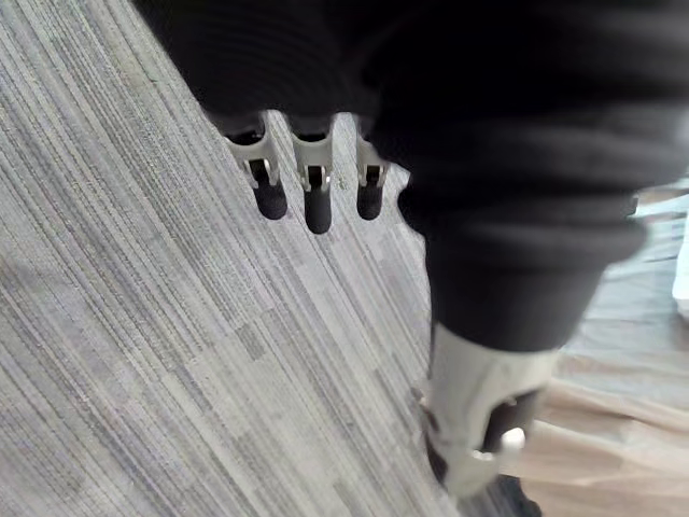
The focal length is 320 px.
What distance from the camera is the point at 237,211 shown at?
0.662 metres

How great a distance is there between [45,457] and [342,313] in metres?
0.541

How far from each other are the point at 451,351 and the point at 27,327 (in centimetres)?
62.0

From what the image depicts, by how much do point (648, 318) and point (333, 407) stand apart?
739 mm

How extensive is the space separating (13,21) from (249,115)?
2.421 feet

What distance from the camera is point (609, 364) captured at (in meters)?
0.684

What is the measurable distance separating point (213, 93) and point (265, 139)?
4.0cm

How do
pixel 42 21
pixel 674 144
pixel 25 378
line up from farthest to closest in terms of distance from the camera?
pixel 42 21, pixel 25 378, pixel 674 144

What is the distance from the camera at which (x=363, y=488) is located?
73.6 centimetres

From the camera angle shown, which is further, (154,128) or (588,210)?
(154,128)

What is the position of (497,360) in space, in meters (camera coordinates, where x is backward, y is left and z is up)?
(-0.068, -0.030, -0.019)

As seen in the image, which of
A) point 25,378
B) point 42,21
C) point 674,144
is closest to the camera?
point 674,144

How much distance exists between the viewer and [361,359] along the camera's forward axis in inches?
31.00

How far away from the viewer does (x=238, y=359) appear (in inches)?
24.31

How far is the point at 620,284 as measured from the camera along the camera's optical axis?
0.879 meters

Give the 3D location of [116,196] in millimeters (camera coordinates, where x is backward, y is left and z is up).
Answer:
(-546, 395, 119)

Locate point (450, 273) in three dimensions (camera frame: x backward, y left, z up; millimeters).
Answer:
(-65, -19, -1)

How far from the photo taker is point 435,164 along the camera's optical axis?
0.195ft

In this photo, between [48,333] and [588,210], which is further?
[48,333]

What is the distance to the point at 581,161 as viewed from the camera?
0.051 meters

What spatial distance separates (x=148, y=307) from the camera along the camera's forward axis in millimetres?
546

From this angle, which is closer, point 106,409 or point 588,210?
point 588,210

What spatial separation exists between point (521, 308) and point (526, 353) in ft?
0.037
